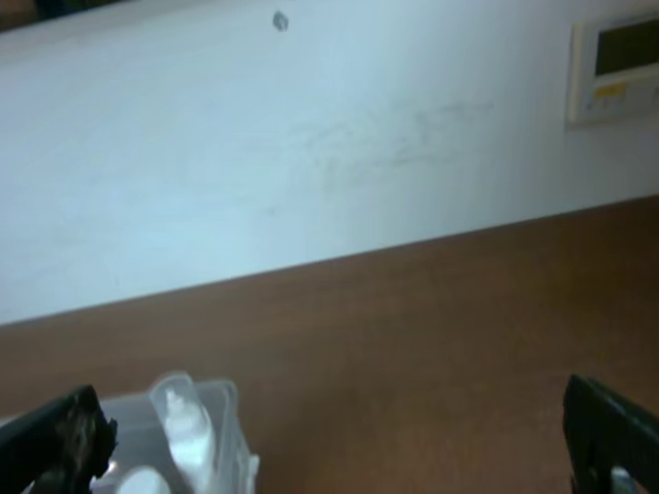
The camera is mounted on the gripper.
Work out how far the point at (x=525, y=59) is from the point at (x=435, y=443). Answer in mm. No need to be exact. 467 millimeters
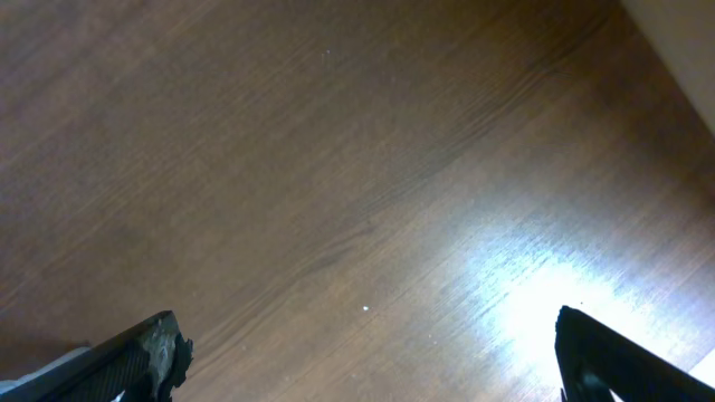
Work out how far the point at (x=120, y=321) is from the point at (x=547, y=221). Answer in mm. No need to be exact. 461 millimeters
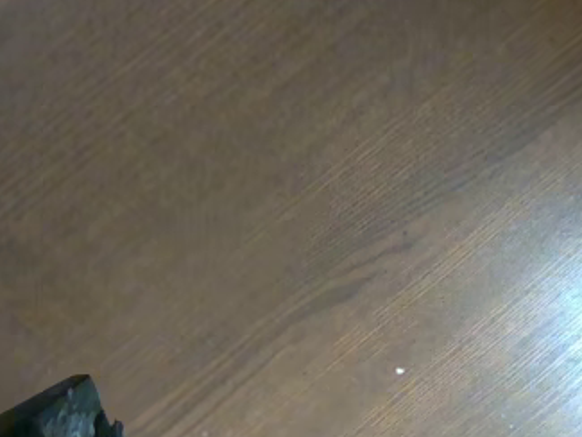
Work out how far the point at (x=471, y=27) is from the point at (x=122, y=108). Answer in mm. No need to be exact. 229 millimeters
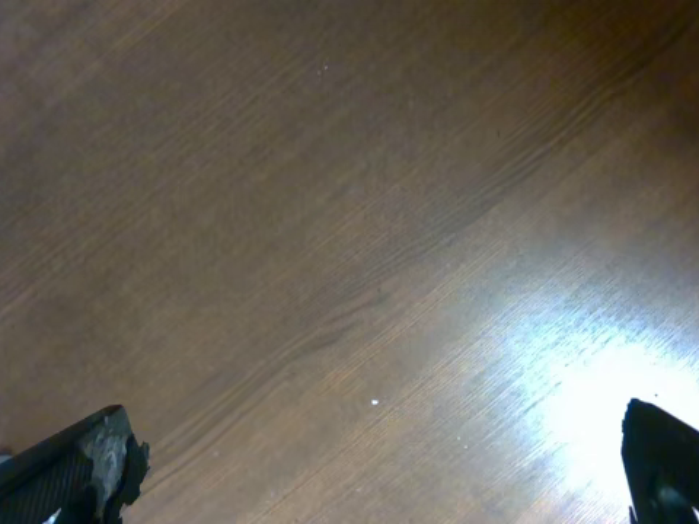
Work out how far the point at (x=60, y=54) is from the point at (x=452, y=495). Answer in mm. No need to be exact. 466 millimeters
